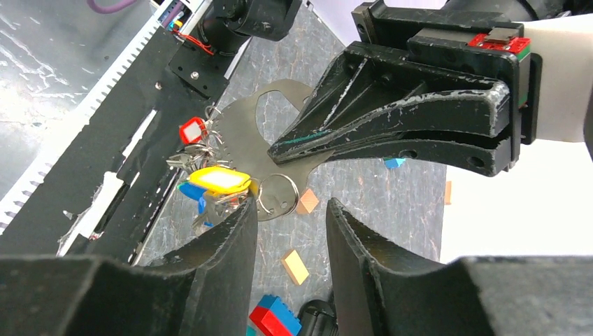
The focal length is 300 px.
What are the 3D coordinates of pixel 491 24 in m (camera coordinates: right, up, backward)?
(0.078, 0.057, -0.119)

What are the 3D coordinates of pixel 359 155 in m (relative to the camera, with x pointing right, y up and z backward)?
(0.036, 0.008, -0.170)

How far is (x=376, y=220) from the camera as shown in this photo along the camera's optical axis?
0.65 meters

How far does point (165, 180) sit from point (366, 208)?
0.41 m

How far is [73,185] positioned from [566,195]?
3.079ft

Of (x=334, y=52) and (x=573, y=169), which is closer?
(x=334, y=52)

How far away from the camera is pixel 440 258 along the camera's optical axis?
2.631 ft

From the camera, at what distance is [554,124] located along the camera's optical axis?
0.13m

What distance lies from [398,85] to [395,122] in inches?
1.03

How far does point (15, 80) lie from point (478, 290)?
0.41 meters

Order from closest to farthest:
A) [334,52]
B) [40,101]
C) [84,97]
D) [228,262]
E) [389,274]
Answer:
[389,274] → [228,262] → [40,101] → [84,97] → [334,52]

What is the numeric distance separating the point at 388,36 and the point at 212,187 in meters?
0.13

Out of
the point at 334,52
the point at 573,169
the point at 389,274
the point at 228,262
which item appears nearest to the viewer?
the point at 389,274

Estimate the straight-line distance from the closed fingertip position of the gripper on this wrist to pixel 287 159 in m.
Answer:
0.04

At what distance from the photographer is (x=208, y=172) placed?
18.7 cm

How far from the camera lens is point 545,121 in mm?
132

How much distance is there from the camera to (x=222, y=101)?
451mm

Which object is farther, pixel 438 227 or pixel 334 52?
pixel 438 227

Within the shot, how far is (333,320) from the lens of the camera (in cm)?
47.0

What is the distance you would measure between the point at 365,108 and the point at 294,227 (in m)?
0.36

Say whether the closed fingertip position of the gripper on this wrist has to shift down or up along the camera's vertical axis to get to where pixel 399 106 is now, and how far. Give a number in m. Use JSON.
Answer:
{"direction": "up", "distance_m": 0.046}

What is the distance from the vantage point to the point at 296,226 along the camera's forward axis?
50.0cm

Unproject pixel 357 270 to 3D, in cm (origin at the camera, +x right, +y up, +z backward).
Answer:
(1.5, -2.4, -7.3)

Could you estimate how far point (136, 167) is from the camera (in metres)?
0.36

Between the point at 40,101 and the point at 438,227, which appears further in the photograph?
the point at 438,227

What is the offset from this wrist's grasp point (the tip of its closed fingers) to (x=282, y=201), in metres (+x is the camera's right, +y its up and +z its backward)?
(-0.006, -0.002, -0.028)

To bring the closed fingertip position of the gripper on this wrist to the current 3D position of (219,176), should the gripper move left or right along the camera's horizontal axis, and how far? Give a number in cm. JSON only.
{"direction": "left", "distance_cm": 4.5}
